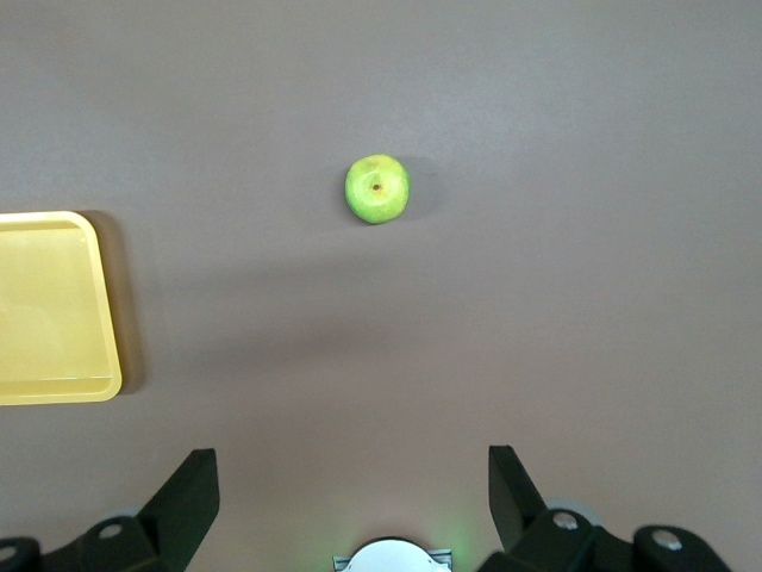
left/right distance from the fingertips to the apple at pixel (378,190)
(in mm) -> 8 millimeters to the right.
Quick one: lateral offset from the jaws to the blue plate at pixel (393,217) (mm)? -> This photo doesn't show any blue plate.
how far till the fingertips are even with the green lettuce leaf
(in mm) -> I'd need a view that shows the green lettuce leaf, and this one doesn't.
